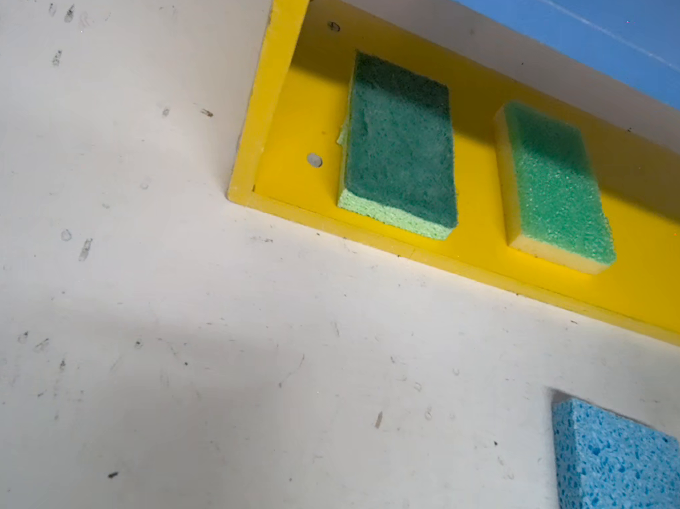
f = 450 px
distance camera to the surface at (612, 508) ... 0.225 m
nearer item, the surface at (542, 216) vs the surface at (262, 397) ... the surface at (262, 397)
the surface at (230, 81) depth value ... 0.293 m
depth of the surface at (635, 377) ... 0.297 m
